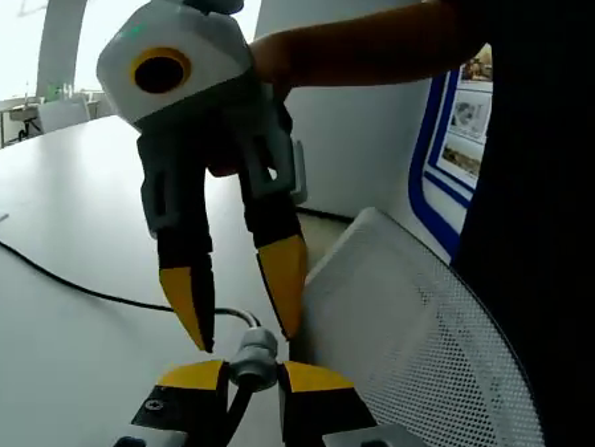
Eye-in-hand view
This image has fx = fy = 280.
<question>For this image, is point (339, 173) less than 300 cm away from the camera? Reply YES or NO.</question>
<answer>YES</answer>
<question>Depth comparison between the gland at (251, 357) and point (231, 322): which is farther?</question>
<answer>point (231, 322)</answer>
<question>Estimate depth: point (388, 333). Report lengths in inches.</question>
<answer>10.0 in</answer>
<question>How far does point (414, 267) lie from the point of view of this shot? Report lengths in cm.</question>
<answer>26.4 cm</answer>
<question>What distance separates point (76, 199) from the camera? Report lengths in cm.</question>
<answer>46.4 cm</answer>
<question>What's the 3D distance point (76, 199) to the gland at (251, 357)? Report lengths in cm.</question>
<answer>58.3 cm</answer>
